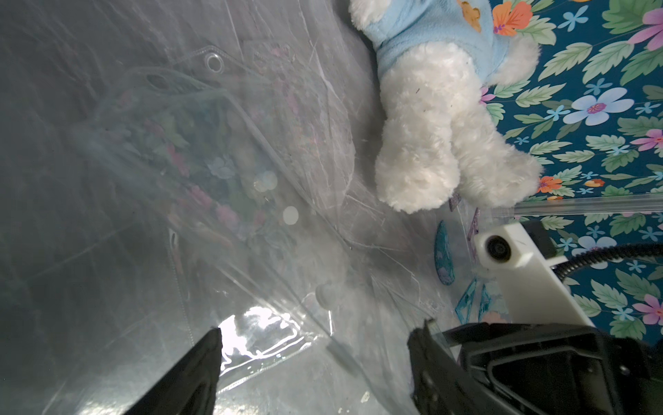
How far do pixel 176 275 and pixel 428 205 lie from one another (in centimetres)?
18.3

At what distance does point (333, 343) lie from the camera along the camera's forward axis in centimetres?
20.2

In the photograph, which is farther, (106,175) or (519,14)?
(519,14)

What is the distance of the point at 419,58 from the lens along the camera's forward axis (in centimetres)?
21.0

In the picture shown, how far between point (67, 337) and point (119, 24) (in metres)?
0.142

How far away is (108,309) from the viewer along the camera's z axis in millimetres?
110

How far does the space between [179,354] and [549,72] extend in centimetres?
66.5

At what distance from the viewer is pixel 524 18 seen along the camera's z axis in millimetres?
375

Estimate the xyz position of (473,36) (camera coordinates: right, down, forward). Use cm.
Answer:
(13.8, -14.5, 20.8)

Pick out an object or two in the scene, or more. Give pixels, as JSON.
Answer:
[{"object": "clear pouch", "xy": [233, 150]}]

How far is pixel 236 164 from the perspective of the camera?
0.154 metres

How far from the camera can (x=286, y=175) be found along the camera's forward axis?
179mm

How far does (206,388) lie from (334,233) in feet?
0.473

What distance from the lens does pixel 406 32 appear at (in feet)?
0.692

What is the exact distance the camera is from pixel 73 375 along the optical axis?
10.1 centimetres

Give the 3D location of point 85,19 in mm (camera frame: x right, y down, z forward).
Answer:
(-112, -85, 110)

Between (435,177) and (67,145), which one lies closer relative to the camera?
(67,145)

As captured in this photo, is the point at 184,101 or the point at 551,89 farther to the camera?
the point at 551,89
